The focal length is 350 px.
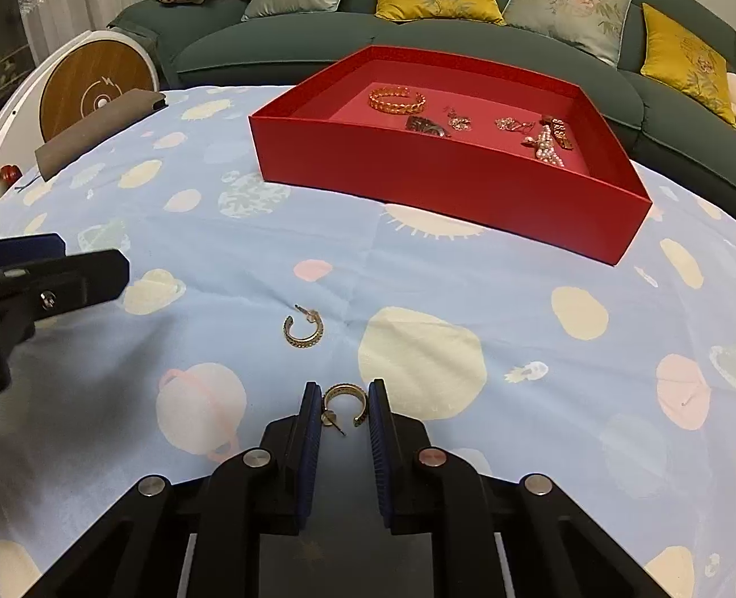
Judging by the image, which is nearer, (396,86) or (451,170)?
(451,170)

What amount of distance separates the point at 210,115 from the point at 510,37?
835 millimetres

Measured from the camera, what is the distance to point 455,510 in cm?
5.9

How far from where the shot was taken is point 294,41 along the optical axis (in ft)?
2.482

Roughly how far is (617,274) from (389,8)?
113.6cm

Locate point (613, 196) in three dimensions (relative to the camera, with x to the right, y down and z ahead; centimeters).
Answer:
(12.8, -5.3, 14.3)

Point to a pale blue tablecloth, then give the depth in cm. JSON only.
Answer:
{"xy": [457, 284], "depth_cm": 16.6}

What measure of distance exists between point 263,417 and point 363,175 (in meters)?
0.143

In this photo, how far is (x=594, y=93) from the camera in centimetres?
58.2

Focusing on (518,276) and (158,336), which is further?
(518,276)

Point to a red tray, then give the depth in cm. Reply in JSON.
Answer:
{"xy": [434, 182], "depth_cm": 18.3}

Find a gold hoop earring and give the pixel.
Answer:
(345,402)

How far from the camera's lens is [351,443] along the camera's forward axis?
0.394 ft

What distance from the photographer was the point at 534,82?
29.0cm

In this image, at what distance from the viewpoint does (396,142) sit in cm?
17.1

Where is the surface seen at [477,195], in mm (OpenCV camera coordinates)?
(61, -56, 179)

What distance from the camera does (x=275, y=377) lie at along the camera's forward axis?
136 millimetres

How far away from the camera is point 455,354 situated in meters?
0.142

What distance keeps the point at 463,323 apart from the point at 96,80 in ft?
3.965
